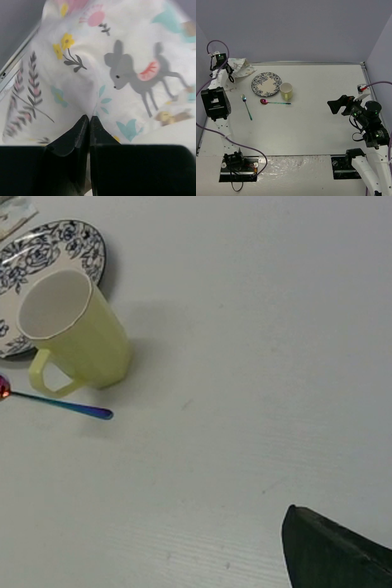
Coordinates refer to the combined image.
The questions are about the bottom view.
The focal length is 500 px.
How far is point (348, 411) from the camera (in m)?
0.409
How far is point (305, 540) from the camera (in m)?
0.127
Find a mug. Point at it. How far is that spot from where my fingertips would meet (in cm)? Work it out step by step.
Where the fingertips would meet: at (131, 514), depth ≈ 14.9 cm
Mug: at (72, 332), depth ≈ 44.4 cm
Forward = object depth − fingertip depth = 44.4 − 14.9 = 29.5 cm
Right of the fingertips ≈ -5.2 cm
Down from the fingertips ≈ -12.0 cm
Distance = √(forward² + right² + down²) = √(29.5² + (-5.2)² + (-12.0)²) = 32.3 cm
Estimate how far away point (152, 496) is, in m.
0.458
